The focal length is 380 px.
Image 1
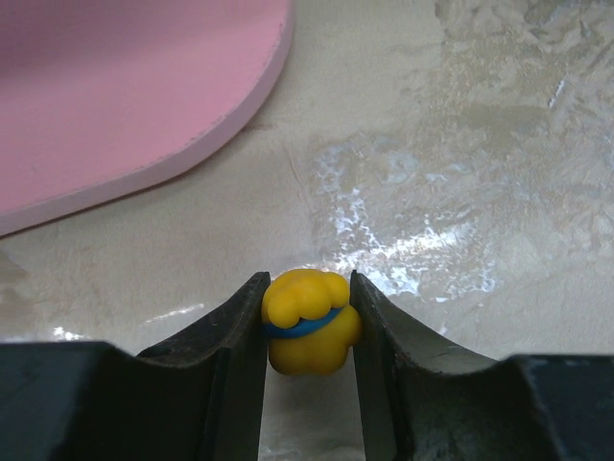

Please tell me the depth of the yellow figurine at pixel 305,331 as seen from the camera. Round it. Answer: approx. 10 cm
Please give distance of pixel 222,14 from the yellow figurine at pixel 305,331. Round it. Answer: approx. 13 cm
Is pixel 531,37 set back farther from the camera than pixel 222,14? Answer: yes
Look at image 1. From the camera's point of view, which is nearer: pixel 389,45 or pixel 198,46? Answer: pixel 198,46
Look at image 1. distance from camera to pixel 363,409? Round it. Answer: approx. 11 cm
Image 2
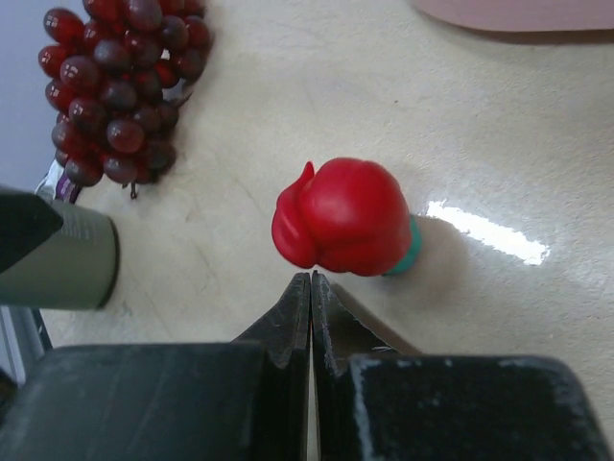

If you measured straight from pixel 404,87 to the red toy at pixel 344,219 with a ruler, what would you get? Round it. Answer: approx. 8 cm
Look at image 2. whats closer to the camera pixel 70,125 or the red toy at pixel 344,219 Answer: the red toy at pixel 344,219
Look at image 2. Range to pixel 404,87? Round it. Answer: approx. 15 cm
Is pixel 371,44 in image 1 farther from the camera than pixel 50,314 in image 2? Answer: no
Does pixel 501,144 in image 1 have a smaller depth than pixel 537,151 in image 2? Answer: no
